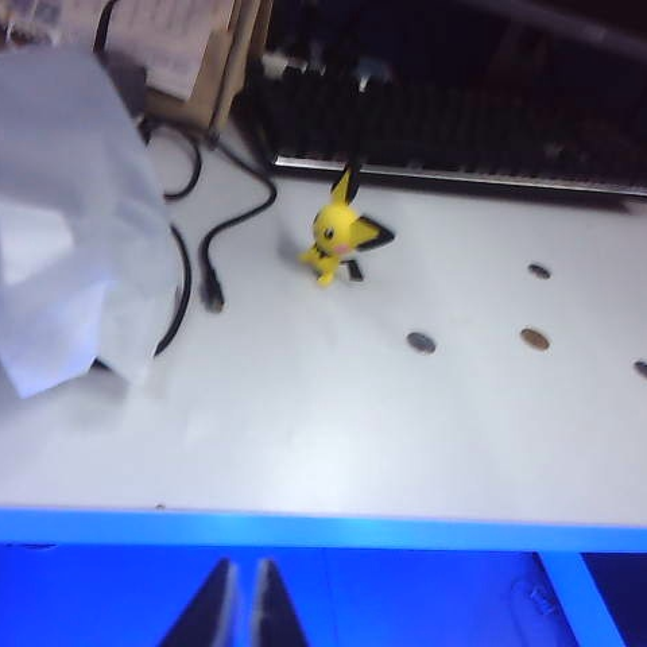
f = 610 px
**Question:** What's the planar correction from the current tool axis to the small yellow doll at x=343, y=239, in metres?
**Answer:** Right: 0.029 metres, then down: 0.056 metres

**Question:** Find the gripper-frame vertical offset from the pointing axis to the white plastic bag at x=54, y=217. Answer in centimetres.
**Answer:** Down: 2.9 centimetres

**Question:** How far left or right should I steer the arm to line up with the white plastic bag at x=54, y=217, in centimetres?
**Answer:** Left: 12.7 centimetres

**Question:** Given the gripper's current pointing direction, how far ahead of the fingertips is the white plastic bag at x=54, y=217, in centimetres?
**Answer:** Approx. 24.8 centimetres

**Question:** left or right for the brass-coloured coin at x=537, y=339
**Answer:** Right

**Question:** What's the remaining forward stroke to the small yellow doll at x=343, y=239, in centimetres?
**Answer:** Approx. 28.9 centimetres

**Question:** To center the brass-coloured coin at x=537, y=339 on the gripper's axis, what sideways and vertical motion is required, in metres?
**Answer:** Right: 0.166 metres, then down: 0.135 metres

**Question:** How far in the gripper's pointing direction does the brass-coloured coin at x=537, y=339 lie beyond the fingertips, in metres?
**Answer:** Approx. 0.304 metres

